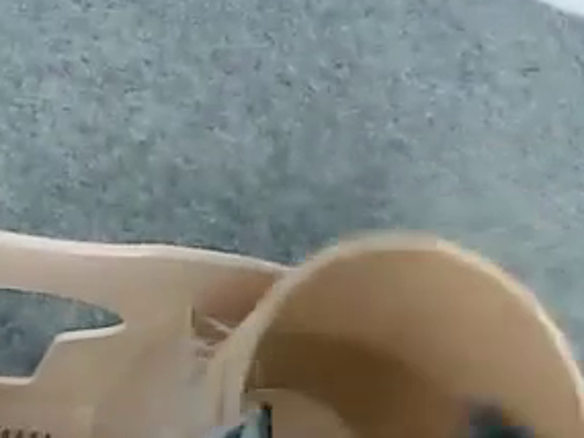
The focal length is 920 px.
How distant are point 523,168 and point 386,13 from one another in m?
0.096

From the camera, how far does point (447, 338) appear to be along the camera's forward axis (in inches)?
8.35

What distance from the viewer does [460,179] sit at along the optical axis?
1.377 feet

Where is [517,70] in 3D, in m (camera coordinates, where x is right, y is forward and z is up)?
(0.111, 0.460, 0.073)

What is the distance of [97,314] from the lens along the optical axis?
0.336 metres

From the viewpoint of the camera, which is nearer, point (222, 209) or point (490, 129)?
point (222, 209)

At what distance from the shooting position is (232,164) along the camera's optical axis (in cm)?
37.9

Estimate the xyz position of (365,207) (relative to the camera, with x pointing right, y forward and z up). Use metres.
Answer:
(0.031, 0.395, 0.005)

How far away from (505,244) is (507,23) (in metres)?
0.122

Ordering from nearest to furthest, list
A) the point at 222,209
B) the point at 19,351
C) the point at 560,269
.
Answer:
the point at 19,351, the point at 222,209, the point at 560,269

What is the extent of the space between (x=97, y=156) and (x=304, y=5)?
125 mm

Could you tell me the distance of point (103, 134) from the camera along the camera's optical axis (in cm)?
36.4

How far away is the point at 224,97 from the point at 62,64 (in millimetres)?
63

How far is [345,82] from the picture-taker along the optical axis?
0.417m

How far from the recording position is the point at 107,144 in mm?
363

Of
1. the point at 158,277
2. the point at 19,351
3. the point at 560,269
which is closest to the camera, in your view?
the point at 158,277

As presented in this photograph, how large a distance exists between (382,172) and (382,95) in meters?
0.039

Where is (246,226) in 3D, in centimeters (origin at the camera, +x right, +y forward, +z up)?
(-1.8, 37.0, -0.3)

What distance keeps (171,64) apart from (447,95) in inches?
5.14

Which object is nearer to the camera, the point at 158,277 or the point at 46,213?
the point at 158,277

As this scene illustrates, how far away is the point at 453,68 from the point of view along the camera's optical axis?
17.51 inches

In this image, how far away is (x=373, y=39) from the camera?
0.433m

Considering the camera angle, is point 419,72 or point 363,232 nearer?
point 363,232
